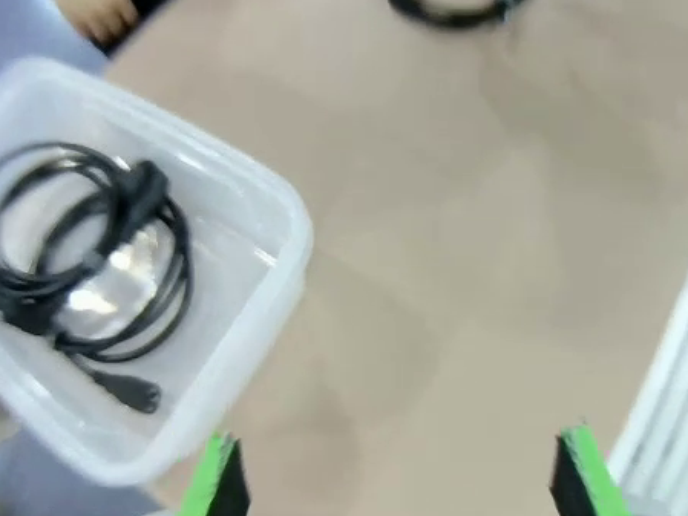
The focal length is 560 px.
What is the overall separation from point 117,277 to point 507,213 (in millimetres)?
322

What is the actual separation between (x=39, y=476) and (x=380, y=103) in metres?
1.38

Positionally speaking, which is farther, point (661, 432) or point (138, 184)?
point (661, 432)

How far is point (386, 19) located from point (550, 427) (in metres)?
0.41

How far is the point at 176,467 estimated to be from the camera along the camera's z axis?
38.2 centimetres

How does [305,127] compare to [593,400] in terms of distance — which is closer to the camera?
[593,400]

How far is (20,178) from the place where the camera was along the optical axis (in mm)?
445

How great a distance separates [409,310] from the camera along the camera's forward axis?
0.41m

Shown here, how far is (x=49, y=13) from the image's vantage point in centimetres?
191.8

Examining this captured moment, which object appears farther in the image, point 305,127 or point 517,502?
point 305,127

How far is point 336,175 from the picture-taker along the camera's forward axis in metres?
0.46

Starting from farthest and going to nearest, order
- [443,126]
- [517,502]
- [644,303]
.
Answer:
[443,126] → [644,303] → [517,502]

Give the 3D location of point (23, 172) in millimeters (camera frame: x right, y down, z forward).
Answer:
(-301, -84, 459)

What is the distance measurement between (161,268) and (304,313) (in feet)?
0.40

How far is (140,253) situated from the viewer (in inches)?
17.22

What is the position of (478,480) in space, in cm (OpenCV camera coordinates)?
(9.3, 15.6, 36.1)

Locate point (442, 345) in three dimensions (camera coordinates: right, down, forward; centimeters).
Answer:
(7.2, 6.4, 39.9)

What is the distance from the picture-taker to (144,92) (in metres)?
0.52

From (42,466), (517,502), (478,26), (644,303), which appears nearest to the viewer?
(517,502)

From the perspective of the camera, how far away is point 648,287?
39.7 centimetres

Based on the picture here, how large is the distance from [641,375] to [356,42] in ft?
1.29

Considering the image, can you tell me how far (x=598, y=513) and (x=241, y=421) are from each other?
1.090 ft

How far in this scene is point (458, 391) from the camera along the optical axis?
0.39 metres
